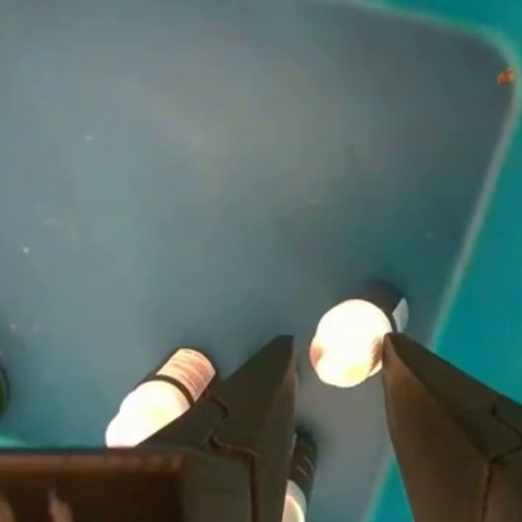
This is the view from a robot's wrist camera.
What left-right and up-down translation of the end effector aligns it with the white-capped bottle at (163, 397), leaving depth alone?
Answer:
45 millimetres to the left / 17 millimetres down.
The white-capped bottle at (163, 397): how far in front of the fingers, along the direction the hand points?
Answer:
About 10 millimetres.
